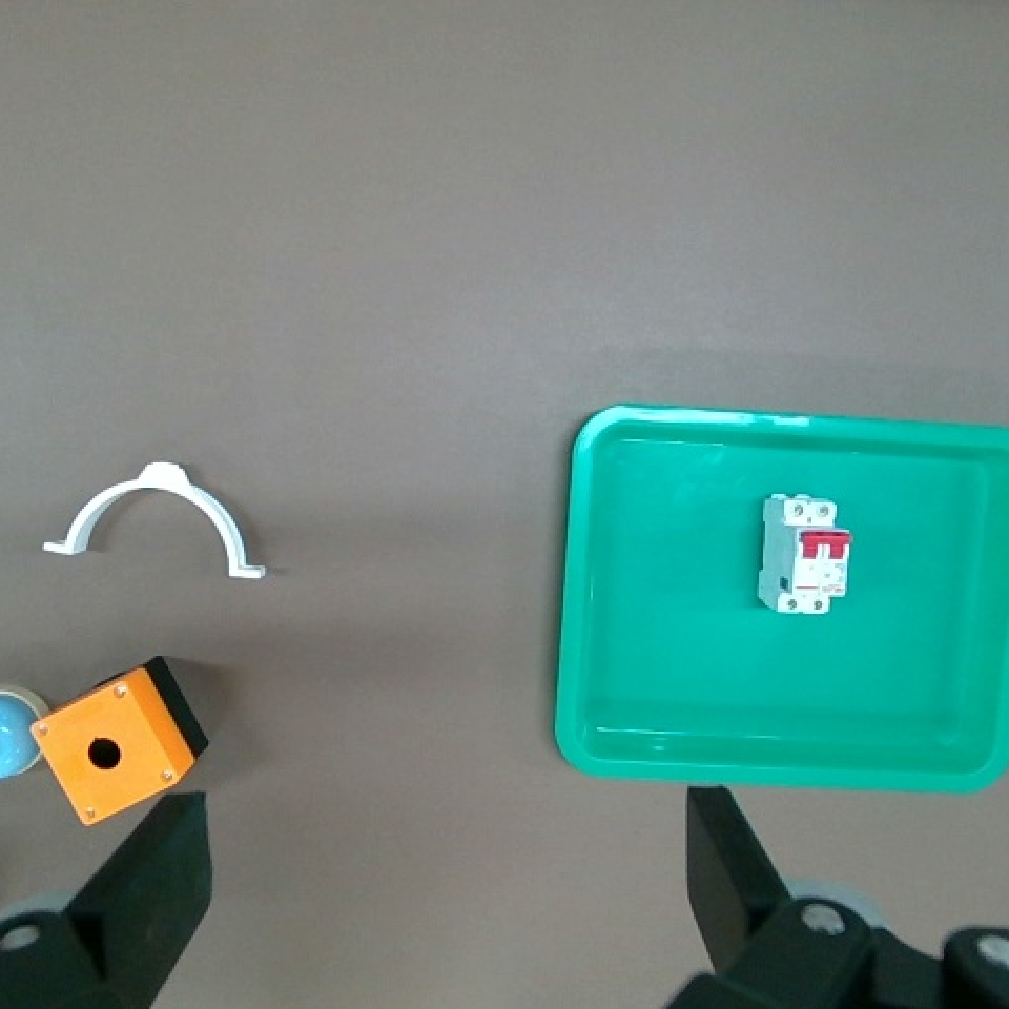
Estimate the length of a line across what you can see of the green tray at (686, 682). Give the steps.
Real size ≈ 25.8 cm
Edge pixels: (789, 782), (811, 416)
Size in the image = √((811 - 789)² + (782 - 416)²) = 367 px
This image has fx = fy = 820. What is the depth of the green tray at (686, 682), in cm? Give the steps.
Depth = focal length · real size / size in the image = 820 · 25.8 / 367 = 57.6 cm
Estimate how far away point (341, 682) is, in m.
0.59
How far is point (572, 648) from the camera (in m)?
0.56
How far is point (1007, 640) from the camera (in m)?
0.57
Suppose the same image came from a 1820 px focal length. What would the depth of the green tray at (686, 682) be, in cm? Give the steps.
Depth = focal length · real size / size in the image = 1820 · 25.8 / 367 = 127.9 cm
